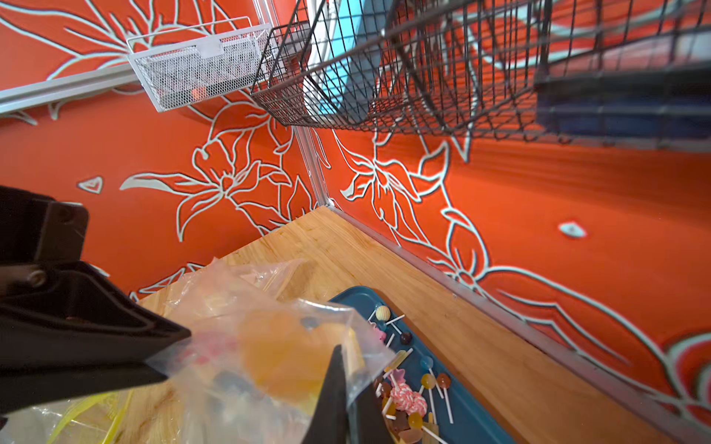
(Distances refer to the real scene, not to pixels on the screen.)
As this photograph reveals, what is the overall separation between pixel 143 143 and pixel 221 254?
1.030 ft

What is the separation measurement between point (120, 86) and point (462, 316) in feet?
2.502

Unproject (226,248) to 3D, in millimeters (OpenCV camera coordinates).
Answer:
(-349, 87, 718)

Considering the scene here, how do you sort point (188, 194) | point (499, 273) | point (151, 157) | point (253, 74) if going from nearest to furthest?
point (499, 273) → point (253, 74) → point (151, 157) → point (188, 194)

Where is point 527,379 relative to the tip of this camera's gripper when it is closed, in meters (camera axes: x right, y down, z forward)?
(0.192, 0.112, 0.170)

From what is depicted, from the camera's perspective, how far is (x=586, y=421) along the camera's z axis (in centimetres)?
22.7

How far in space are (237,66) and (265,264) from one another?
15.66 inches

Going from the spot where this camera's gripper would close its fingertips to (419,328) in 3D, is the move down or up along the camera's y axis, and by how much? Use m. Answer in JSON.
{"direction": "down", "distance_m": 0.097}

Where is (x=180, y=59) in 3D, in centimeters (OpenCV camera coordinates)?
(-30.7, -26.8, 45.6)

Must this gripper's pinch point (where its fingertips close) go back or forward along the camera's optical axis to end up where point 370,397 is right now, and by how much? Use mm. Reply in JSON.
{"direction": "back", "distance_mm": 27}

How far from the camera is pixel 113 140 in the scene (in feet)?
1.757

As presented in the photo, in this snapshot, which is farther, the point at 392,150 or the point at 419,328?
the point at 392,150

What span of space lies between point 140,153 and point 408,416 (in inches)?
27.40

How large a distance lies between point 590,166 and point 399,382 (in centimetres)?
28.7

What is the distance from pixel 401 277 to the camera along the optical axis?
44.3cm

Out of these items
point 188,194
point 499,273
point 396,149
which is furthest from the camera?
point 188,194

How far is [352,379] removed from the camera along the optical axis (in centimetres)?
7.5

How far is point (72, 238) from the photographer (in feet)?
0.371

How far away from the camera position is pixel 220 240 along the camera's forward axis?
70.3 cm

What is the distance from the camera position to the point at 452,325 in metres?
0.340

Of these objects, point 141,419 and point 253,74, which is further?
point 253,74

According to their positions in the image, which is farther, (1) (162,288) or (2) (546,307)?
(1) (162,288)

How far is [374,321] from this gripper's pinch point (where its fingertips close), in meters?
0.293

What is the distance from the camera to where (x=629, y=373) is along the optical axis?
259 millimetres

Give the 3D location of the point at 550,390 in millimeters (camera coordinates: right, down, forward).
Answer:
(207, 166, 254)

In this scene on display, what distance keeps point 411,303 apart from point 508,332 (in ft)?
0.424

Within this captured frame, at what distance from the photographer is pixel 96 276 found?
0.114m
